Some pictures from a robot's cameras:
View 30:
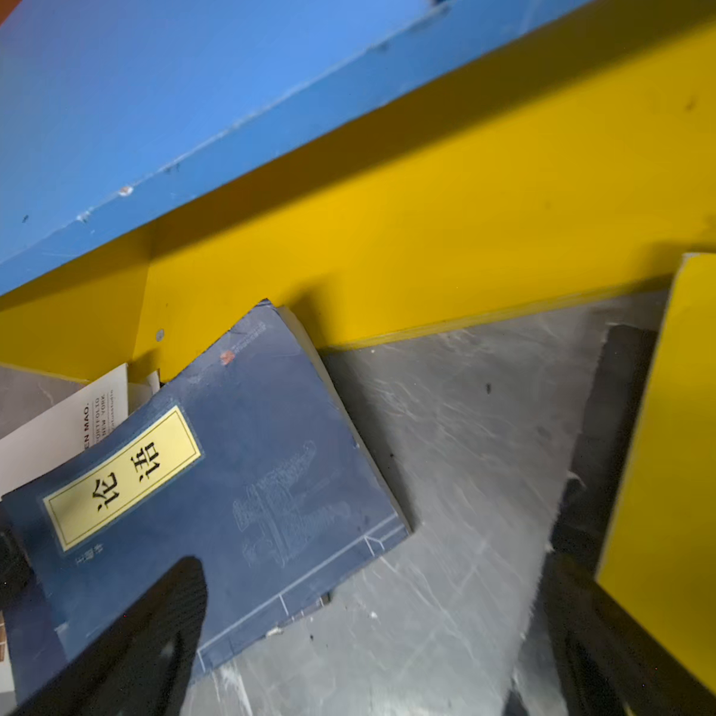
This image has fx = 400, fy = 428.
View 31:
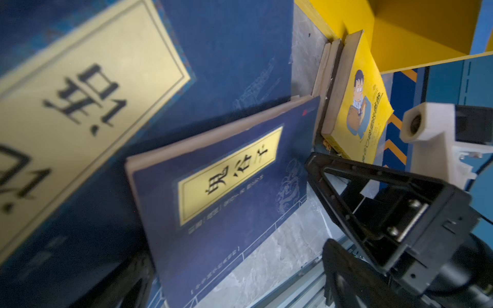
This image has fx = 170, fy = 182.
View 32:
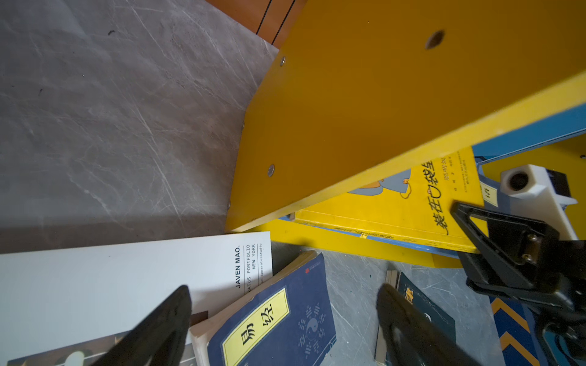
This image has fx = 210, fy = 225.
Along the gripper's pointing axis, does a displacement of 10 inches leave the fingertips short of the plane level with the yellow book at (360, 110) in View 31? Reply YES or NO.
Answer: NO.
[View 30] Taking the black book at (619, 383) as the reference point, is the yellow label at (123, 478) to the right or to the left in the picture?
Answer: left
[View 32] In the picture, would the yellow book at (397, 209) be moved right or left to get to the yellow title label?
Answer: left
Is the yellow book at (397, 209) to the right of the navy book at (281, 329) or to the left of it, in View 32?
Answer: right
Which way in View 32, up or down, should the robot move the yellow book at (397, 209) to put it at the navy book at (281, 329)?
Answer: down
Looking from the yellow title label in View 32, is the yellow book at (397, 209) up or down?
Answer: up
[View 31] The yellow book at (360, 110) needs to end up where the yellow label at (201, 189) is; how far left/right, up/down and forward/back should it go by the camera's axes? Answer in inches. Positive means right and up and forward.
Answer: (-8.3, -3.1, -7.1)
